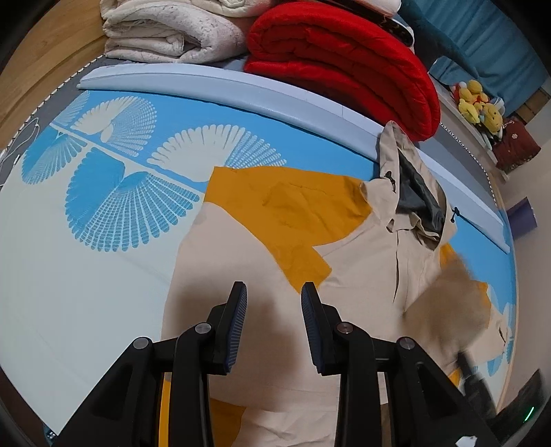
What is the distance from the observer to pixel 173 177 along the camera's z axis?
28.7 cm

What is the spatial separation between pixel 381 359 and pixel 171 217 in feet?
0.926

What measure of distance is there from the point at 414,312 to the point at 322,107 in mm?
455

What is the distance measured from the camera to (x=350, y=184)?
343mm

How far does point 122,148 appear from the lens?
0.282 meters

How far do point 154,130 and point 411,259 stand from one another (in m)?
0.524

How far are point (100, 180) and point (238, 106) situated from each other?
298 millimetres

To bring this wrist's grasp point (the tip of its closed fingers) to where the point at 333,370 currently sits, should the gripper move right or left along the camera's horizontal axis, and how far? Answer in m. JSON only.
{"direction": "right", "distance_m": 0.022}

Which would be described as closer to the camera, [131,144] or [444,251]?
[131,144]

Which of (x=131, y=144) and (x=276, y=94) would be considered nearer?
(x=131, y=144)

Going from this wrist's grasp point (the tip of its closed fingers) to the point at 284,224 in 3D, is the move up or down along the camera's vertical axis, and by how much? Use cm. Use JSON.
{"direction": "up", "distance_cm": 4.5}

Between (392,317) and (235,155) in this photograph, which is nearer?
(392,317)

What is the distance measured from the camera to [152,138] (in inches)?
11.95

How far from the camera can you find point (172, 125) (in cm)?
32.3

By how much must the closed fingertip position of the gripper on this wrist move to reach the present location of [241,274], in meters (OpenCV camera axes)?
(-0.036, 0.013, 0.100)

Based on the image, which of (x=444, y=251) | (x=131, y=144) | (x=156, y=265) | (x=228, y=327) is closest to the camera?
(x=228, y=327)

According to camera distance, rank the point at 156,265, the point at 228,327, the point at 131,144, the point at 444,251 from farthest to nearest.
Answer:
1. the point at 444,251
2. the point at 131,144
3. the point at 156,265
4. the point at 228,327

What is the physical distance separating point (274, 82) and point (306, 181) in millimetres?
276

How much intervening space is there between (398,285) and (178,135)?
0.455 m

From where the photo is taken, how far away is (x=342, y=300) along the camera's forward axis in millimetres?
259

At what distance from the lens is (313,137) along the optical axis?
1.287 feet

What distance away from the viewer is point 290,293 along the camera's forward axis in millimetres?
237

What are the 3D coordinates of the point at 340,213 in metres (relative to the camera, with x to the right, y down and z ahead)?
(0.101, -0.029, 0.309)

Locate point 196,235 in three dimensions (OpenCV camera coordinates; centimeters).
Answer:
(-9.0, 0.3, 23.4)

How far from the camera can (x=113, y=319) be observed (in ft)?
0.638

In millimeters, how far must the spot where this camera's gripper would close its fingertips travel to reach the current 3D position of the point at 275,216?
153

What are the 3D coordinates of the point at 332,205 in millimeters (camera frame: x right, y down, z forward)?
(90, -41, 312)
